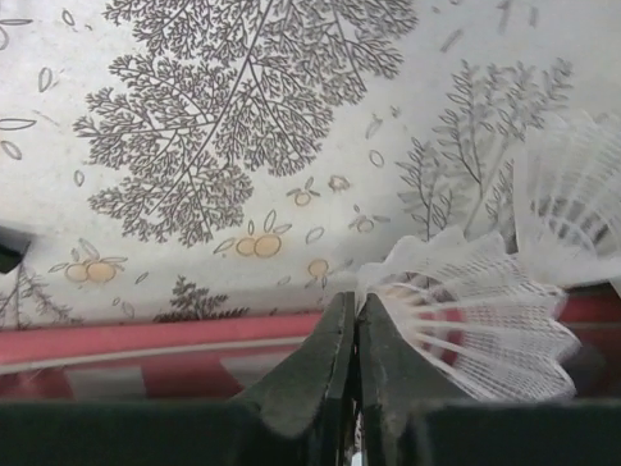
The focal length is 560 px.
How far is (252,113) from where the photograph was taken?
0.172m

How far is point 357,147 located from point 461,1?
5.6 cm

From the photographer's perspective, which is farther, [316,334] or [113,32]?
[113,32]

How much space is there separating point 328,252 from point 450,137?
0.064 m

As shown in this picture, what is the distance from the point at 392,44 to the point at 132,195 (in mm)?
96

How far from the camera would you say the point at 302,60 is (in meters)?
0.164

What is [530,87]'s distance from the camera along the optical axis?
0.180 m

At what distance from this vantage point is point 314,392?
8.0 cm

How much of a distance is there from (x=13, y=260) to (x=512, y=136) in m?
0.173

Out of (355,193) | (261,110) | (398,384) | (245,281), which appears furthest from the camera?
(245,281)

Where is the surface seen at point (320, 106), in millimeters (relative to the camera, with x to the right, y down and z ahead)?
(4, -40, 174)

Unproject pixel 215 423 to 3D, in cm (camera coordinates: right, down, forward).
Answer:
(-0.6, 1.1, 3.4)

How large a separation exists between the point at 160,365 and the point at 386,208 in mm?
106

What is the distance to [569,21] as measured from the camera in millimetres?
166

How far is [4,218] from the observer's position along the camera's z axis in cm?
18.4

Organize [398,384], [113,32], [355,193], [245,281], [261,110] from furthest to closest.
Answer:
[245,281] > [355,193] > [261,110] > [113,32] > [398,384]

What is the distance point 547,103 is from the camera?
0.185m

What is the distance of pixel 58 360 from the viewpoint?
211mm

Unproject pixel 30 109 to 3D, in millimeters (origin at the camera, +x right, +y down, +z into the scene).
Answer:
(-78, -35, 162)

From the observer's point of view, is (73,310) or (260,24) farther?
(73,310)

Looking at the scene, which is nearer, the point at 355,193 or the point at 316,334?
the point at 316,334

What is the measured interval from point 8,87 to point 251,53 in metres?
0.066

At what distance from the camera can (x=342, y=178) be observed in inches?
7.63
